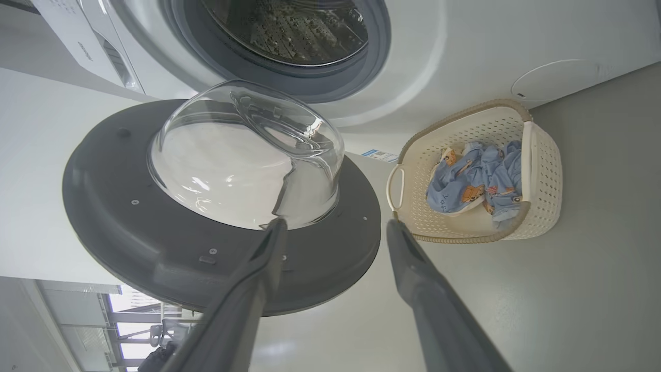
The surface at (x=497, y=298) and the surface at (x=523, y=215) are 9.3 inches apart.
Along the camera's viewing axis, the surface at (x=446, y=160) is 21.9 inches out.
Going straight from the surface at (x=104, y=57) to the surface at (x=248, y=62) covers 10.6 inches.
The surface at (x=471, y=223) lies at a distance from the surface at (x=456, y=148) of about 6.8 inches.
